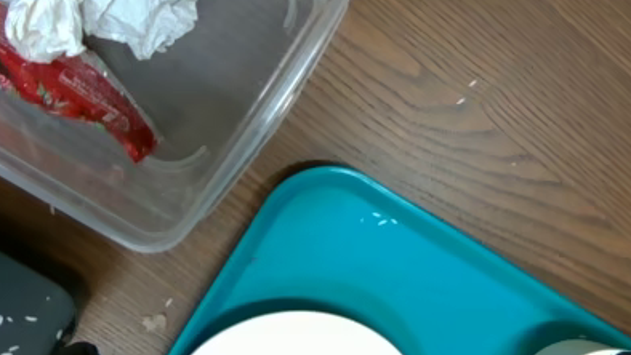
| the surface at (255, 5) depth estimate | 333 mm. |
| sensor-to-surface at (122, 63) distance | 333 mm. |
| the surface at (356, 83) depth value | 348 mm. |
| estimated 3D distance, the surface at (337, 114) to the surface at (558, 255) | 194 mm. |
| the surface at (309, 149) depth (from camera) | 351 mm. |
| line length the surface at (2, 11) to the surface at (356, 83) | 208 mm. |
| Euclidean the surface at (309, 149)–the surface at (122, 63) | 128 mm. |
